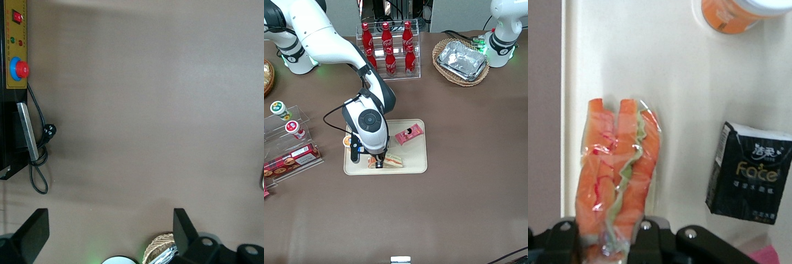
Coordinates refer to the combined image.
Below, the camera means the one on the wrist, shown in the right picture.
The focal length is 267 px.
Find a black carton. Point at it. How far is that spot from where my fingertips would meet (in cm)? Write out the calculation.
Where the fingertips would meet: at (616, 203), depth ≈ 15.5 cm
Black carton: at (751, 172), depth ≈ 20.1 cm
Ahead = object depth - fingertip depth = 20.1 - 15.5 = 4.6 cm
Right of the fingertips ≈ 9.9 cm
Down from the fingertips ≈ -0.7 cm
Total distance = sqrt(ahead^2 + right^2 + down^2) = sqrt(4.6^2 + 9.9^2 + (-0.7)^2) = 10.9 cm
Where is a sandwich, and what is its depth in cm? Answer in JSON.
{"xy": [617, 173], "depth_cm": 14.0}
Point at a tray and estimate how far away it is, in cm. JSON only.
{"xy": [617, 35], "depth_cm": 22.2}
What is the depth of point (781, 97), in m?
0.222
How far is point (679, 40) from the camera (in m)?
0.221
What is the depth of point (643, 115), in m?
0.184
